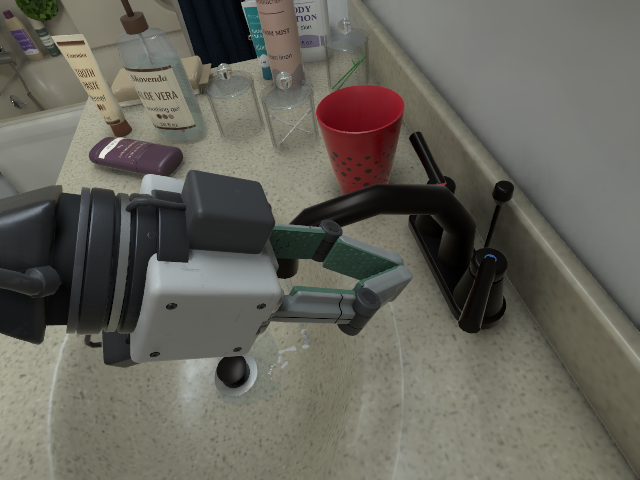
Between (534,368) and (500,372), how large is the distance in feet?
0.099

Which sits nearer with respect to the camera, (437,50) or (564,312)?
(564,312)

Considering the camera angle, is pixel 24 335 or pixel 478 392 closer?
pixel 24 335

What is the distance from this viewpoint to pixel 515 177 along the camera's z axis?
38.7 cm

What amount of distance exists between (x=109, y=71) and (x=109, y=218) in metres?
2.544

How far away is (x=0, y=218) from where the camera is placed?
0.133 meters

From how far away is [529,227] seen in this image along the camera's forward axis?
1.153 feet

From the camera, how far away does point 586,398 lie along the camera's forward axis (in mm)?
331

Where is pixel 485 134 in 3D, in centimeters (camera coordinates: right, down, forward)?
(17.9, -11.4, 42.4)

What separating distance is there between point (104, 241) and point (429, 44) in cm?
49.3

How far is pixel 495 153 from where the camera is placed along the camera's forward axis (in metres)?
0.413

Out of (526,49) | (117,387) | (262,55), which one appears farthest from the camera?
(262,55)

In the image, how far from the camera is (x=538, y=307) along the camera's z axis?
36.5cm

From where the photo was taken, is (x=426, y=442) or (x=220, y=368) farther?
(x=220, y=368)

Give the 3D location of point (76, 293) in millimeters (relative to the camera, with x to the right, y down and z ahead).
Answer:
(-90, 20, 145)

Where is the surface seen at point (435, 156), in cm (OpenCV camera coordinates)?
(15.5, -11.2, 52.4)

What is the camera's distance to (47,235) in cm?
13.9

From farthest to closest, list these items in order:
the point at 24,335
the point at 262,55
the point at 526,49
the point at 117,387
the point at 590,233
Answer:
the point at 262,55 > the point at 117,387 > the point at 526,49 > the point at 590,233 > the point at 24,335

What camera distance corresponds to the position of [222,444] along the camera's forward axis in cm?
45.2

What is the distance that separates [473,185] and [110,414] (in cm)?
47.9

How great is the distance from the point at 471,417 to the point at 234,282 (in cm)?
27.0

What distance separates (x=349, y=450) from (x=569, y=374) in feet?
0.669

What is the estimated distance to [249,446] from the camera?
445 millimetres
